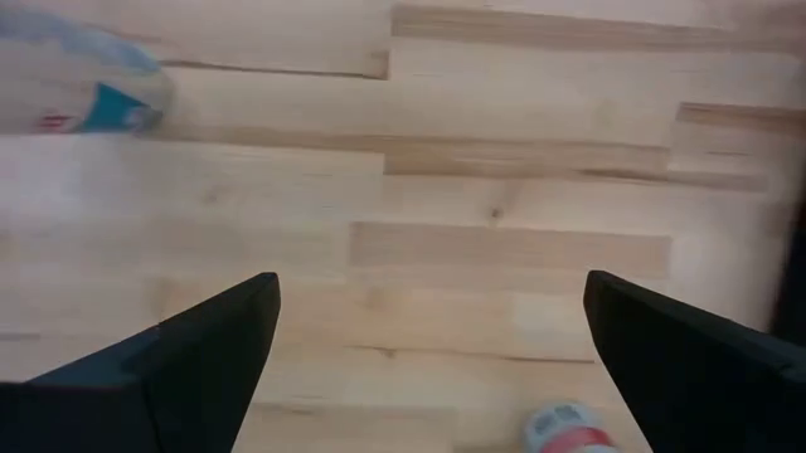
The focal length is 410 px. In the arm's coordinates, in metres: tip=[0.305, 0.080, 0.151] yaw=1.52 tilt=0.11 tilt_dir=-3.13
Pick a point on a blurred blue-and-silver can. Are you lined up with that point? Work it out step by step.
Blurred blue-and-silver can: at (87, 92)
Spot straight below the gripper: (418, 192)
Error right in the picture ≈ -0.198 m
Error up in the picture ≈ 0.061 m
Picture right, in the arm's axes = (cos(yaw), sin(yaw)) = (cos(1.52), sin(1.52)) = (0.051, 0.999)
Picture up, in the arm's axes = (-sin(yaw), cos(yaw)) = (-0.999, 0.051)
Move = error right × picture right + error up × picture up = -0.198 × (0.051, 0.999) + 0.061 × (-0.999, 0.051) = (-0.071, -0.195) m
Goal = tip + move = (0.305, 0.080) + (-0.071, -0.195) = (0.234, -0.115) m
Length of the move = √((-0.071)² + (-0.195)²) = 0.208 m
Lined up (within 0.02 m)? 0.208 ≥ 0.02, so no
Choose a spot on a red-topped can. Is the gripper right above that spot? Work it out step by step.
Red-topped can: at (573, 432)
Spot straight below the gripper: (418, 192)
Error right in the picture ≈ 0.108 m
Error up in the picture ≈ -0.160 m
Picture right, in the arm's axes = (cos(yaw), sin(yaw)) = (cos(1.52), sin(1.52)) = (0.051, 0.999)
Picture up, in the arm's axes = (-sin(yaw), cos(yaw)) = (-0.999, 0.051)
Move = error right × picture right + error up × picture up = 0.108 × (0.051, 0.999) + (-0.160) × (-0.999, 0.051) = (0.165, 0.100) m
Goal = tip + move = (0.305, 0.080) + (0.165, 0.100) = (0.470, 0.180) m
Length of the move = √(0.165² + 0.100²) = 0.193 m
Lined up (within 0.02 m)? 0.193 ≥ 0.02, so no
